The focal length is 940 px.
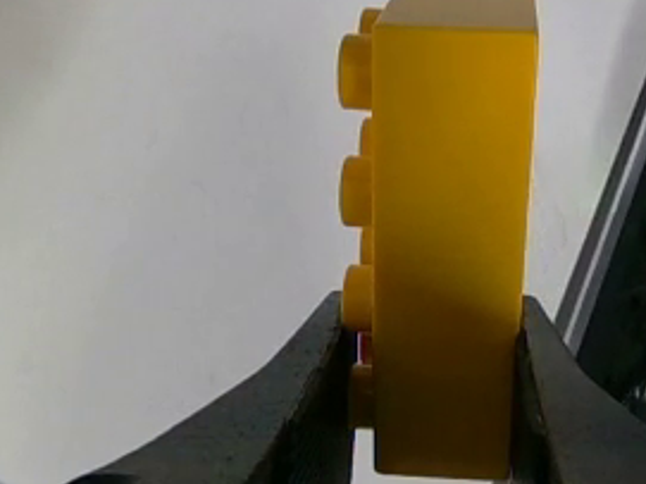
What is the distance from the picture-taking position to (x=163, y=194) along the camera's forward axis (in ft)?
1.108

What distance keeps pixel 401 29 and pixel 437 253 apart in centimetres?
2.8

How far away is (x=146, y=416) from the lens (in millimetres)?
334

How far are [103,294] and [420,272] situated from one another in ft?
0.749

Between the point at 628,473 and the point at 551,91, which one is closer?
the point at 628,473

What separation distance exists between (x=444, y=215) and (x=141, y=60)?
0.242 metres

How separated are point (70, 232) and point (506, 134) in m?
0.240

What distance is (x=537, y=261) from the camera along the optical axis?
41.4 cm

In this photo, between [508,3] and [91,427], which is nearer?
[508,3]

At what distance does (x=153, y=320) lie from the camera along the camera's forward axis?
33.6cm

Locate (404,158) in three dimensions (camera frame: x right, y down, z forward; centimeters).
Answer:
(1.0, -1.0, 11.1)

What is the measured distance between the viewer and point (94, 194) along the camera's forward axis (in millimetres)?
327

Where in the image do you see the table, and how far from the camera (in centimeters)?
[170,98], 33.9 centimeters

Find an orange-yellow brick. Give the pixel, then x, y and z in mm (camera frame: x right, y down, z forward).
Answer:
[449,149], at (15, -11, 109)

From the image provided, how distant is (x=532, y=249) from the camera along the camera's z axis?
0.413 m

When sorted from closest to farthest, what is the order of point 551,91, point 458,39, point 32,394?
point 458,39, point 32,394, point 551,91

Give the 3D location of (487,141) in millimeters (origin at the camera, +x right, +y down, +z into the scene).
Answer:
(19, -12, 108)

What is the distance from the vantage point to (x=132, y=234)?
33.3cm

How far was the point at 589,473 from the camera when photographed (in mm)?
77
